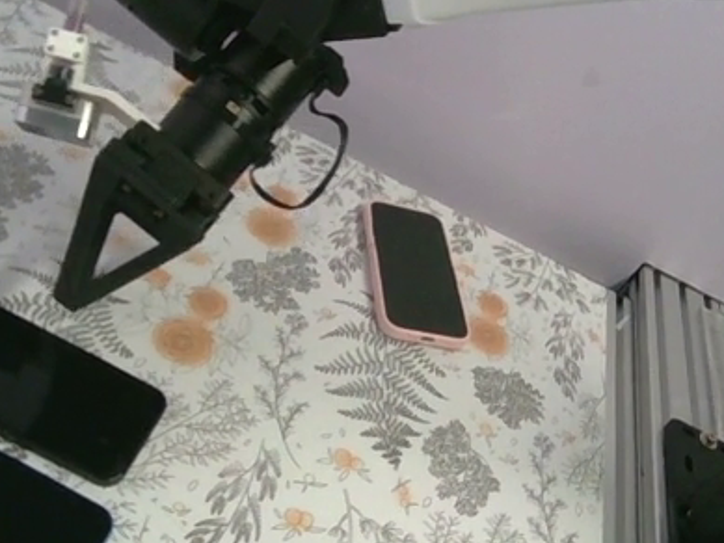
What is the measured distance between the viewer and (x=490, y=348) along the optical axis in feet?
2.132

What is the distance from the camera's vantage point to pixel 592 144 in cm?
76.5

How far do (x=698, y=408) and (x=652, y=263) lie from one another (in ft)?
0.597

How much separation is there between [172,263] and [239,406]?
0.126m

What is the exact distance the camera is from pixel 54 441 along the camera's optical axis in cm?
44.2

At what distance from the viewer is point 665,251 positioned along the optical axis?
0.817 metres

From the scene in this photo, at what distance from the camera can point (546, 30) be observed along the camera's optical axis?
0.711 m

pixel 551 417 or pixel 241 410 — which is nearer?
pixel 241 410

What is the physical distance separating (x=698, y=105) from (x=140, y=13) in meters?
0.502

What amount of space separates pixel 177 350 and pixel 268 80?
0.187 metres

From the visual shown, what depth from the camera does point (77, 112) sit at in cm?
44.2

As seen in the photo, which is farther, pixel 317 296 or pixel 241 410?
pixel 317 296

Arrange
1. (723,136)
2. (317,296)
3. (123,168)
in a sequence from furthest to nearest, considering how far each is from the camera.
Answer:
(723,136)
(317,296)
(123,168)

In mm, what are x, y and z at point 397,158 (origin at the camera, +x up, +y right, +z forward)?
(115, 36, 821)

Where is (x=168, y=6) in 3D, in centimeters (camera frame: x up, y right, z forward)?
(15.0, -10.9, 45.2)

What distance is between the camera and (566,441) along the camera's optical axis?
60.9 cm

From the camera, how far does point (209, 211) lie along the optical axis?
1.430 feet

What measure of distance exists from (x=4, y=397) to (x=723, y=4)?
619mm

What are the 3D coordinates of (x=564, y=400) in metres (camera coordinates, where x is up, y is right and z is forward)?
(-0.103, 0.161, 0.642)

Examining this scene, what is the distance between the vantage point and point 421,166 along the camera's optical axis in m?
0.819

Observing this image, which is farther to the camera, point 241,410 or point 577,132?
point 577,132

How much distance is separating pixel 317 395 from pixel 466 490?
11.8 centimetres

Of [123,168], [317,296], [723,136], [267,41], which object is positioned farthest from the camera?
[723,136]
